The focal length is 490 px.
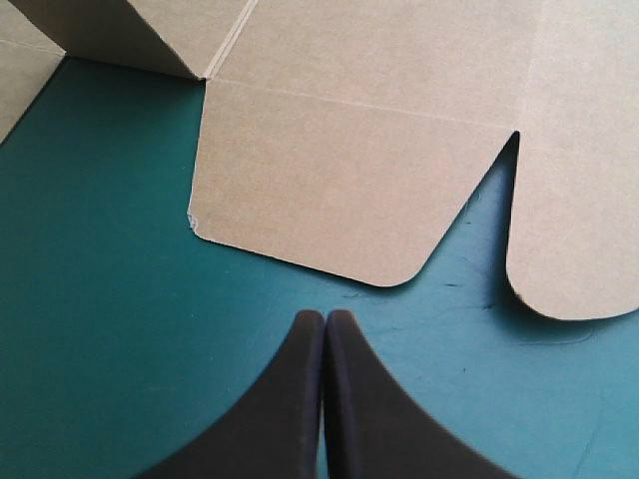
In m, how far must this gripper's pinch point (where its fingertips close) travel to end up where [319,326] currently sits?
0.02

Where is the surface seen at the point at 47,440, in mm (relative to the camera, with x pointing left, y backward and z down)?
(115, -211, 95)

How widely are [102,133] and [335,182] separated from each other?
5.52 inches

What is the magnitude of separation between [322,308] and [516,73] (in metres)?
0.18

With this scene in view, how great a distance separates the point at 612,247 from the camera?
231 mm

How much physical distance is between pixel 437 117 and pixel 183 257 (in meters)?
0.16

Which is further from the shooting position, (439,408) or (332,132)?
(332,132)

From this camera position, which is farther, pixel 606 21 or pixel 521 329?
pixel 606 21

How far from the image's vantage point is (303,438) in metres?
0.07

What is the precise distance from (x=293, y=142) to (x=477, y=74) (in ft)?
0.39

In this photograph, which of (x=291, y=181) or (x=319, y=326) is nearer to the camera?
(x=319, y=326)

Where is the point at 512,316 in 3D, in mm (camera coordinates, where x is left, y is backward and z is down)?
(-87, -223, 45)

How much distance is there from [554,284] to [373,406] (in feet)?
0.58

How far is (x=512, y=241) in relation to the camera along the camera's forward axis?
9.25 inches

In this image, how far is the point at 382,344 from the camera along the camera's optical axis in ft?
0.72

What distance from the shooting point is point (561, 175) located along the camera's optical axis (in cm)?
25.2

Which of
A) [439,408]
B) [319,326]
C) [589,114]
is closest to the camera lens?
[319,326]

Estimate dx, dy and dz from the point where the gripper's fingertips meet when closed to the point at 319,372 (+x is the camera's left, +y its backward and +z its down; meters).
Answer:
(0.001, 0.030, -0.003)

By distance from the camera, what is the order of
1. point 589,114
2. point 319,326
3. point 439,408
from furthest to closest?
point 589,114
point 439,408
point 319,326

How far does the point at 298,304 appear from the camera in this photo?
232 mm

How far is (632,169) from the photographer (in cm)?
25.2

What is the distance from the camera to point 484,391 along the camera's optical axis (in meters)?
0.21

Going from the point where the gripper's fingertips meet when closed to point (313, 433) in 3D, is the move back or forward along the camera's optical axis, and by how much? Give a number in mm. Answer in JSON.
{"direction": "back", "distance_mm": 52}

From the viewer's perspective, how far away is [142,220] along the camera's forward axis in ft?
0.85

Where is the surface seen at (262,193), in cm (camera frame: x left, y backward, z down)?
(3.0, -26.1, -1.2)

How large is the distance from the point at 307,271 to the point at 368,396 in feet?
0.52

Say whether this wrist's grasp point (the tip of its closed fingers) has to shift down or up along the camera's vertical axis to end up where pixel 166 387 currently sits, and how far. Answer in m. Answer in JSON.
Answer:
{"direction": "down", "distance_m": 0.043}
